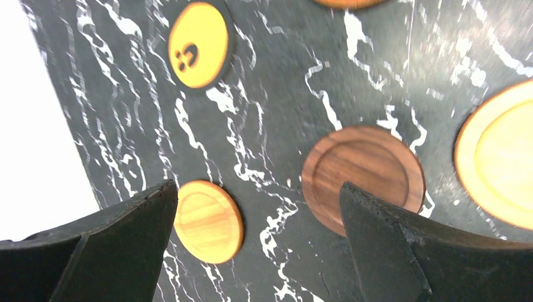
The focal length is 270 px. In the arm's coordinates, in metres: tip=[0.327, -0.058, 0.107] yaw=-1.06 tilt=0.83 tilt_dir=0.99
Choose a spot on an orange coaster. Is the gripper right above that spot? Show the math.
Orange coaster: pixel (208, 223)
Spot straight below the gripper: (303, 160)
Gap right in the image ≈ -0.101 m
Gap up in the image ≈ -0.075 m
Image right, in the arm's axes = (cos(yaw), sin(yaw)) = (cos(-1.06), sin(-1.06)) = (0.489, -0.872)
Image up, in the arm's axes = (-sin(yaw), cos(yaw)) = (0.872, 0.489)
Move = gap right × image right + gap up × image up = -0.101 × (0.489, -0.872) + (-0.075) × (0.872, 0.489) = (-0.115, 0.051) m
Goal = tip + move = (0.327, -0.058) + (-0.115, 0.051) = (0.212, -0.007) m
Distance to move = √((-0.115)² + 0.051²) = 0.126 m
Lined up (within 0.02 m)? 0.126 ≥ 0.02, so no
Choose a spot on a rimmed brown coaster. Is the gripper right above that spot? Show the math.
Rimmed brown coaster: pixel (357, 155)
Spot straight below the gripper: (303, 160)
Gap right in the image ≈ 0.042 m
Gap up in the image ≈ 0.007 m
Image right, in the arm's axes = (cos(yaw), sin(yaw)) = (cos(-1.06), sin(-1.06)) = (0.489, -0.872)
Image up, in the arm's axes = (-sin(yaw), cos(yaw)) = (0.872, 0.489)
Move = gap right × image right + gap up × image up = 0.042 × (0.489, -0.872) + 0.007 × (0.872, 0.489) = (0.027, -0.033) m
Goal = tip + move = (0.327, -0.058) + (0.027, -0.033) = (0.354, -0.091) m
Distance to move = √(0.027² + (-0.033)²) = 0.043 m
Lined up (within 0.02 m)? 0.043 ≥ 0.02, so no
